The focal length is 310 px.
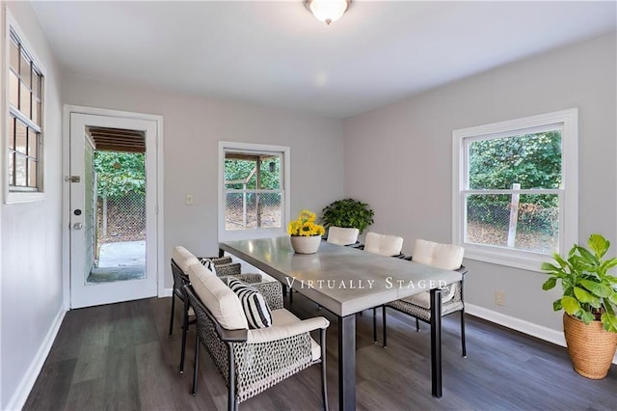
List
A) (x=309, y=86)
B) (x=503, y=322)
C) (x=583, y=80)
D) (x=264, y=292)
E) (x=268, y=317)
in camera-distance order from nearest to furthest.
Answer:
1. (x=268, y=317)
2. (x=264, y=292)
3. (x=583, y=80)
4. (x=503, y=322)
5. (x=309, y=86)

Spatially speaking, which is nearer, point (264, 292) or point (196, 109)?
point (264, 292)

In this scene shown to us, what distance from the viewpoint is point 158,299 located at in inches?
145

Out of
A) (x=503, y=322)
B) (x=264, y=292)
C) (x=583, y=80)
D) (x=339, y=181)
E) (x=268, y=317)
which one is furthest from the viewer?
(x=339, y=181)

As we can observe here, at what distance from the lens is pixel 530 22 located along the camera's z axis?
2238 millimetres

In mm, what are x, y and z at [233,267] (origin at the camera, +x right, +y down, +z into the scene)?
(-654, 544, 2748)

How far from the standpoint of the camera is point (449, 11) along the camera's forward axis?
2.11 metres

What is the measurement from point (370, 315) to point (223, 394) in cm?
179

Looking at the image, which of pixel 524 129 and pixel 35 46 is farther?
pixel 524 129

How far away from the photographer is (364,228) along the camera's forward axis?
15.1 ft

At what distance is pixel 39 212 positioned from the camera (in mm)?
2283

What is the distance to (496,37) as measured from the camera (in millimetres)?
2432

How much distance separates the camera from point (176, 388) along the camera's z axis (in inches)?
78.9

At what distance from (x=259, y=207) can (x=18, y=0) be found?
310 cm

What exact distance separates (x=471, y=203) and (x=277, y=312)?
2.45m

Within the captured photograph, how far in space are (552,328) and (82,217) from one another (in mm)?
4654

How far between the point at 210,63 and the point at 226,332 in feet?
8.18

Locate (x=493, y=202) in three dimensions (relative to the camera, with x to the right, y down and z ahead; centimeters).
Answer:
(188, -3, 320)

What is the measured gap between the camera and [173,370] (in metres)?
2.20

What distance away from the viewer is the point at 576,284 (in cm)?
215

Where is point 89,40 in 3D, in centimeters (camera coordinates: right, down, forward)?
(-175, -132, 250)

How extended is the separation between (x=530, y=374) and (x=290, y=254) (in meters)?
1.91

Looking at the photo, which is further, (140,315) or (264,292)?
(140,315)
